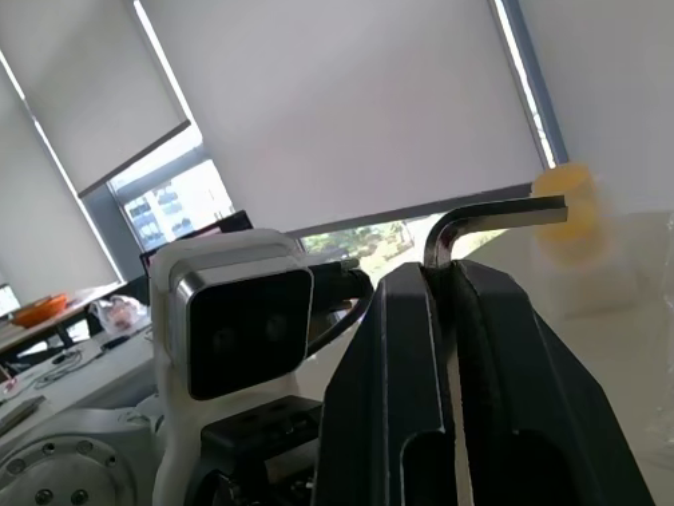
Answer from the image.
Is the camera more than 0.035 meters away from the surface at (363, 350)? Return a boolean. Answer: true
Which is closest to the camera between the surface at (320, 289) and the surface at (492, 388)? Answer: the surface at (492, 388)
What distance is there between the surface at (166, 364) and the surface at (492, 388)? Answer: 0.127 meters
